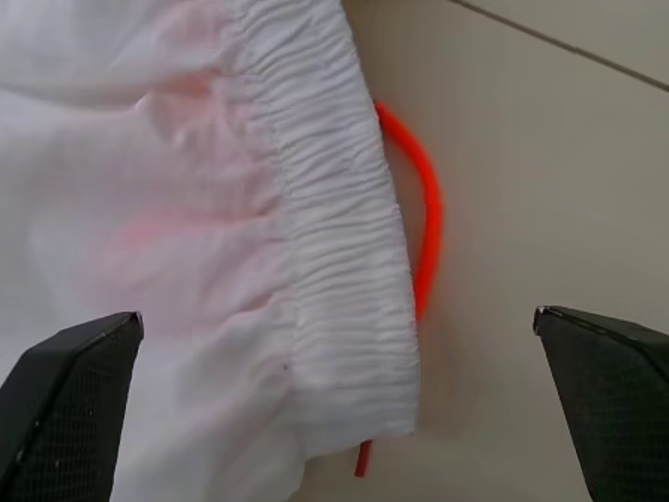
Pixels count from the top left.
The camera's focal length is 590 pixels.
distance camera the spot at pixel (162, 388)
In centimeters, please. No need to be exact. 12 centimeters.
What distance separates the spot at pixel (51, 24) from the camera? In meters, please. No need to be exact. 0.15 meters.
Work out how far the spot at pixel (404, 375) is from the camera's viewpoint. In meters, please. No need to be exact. 0.12 meters.
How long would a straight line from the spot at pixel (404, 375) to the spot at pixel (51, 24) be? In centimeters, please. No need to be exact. 13 centimeters.
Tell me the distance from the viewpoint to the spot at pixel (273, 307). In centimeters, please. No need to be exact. 13 centimeters.
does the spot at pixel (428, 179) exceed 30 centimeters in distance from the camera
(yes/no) No.
